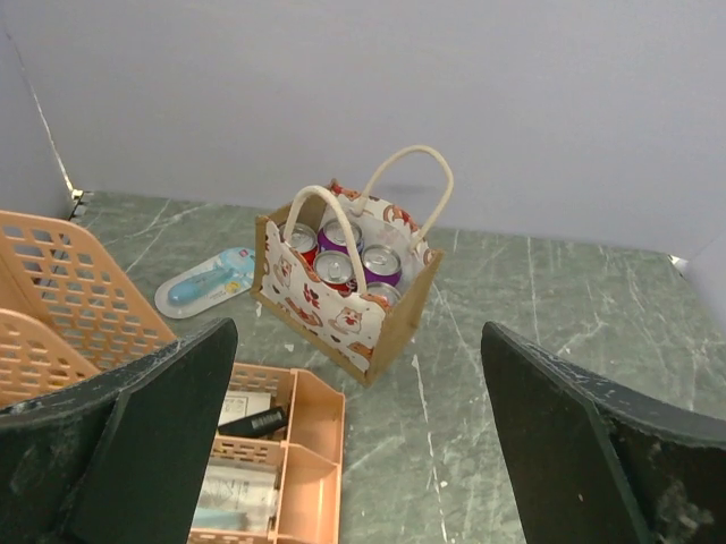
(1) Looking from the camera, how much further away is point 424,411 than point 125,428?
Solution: 50.3 cm
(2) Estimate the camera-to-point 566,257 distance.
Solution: 84.9 cm
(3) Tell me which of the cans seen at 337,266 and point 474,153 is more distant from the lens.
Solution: Point 474,153
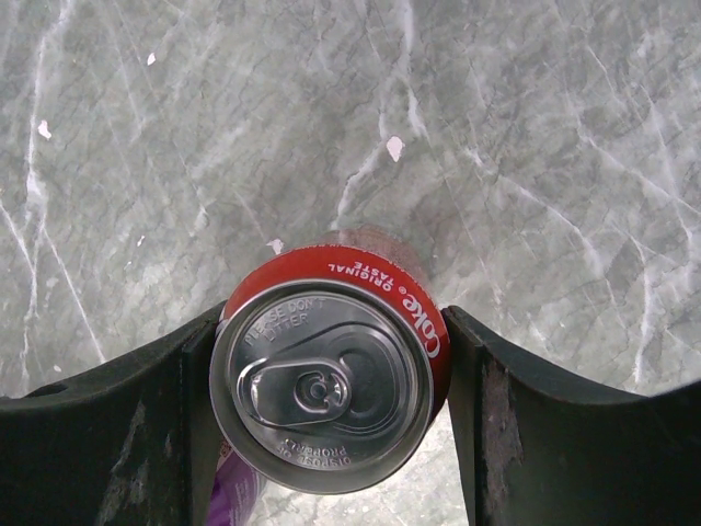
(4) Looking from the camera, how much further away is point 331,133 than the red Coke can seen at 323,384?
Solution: 9.8 cm
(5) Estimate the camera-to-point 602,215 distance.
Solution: 19.1 cm
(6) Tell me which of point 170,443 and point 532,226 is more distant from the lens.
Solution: Point 532,226
